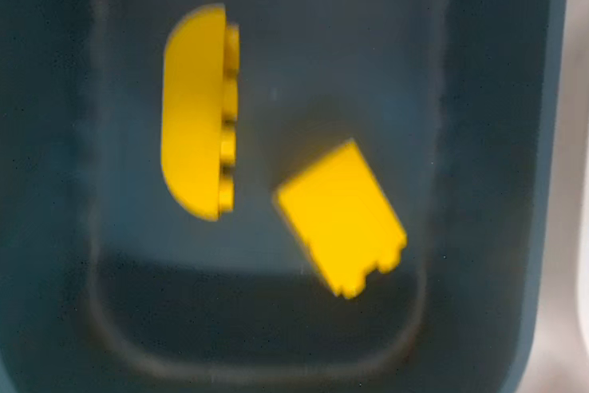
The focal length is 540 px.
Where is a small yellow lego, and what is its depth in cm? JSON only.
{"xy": [334, 204], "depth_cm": 18.7}
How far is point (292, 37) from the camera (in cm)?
21.0
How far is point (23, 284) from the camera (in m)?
0.163
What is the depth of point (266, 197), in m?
0.214
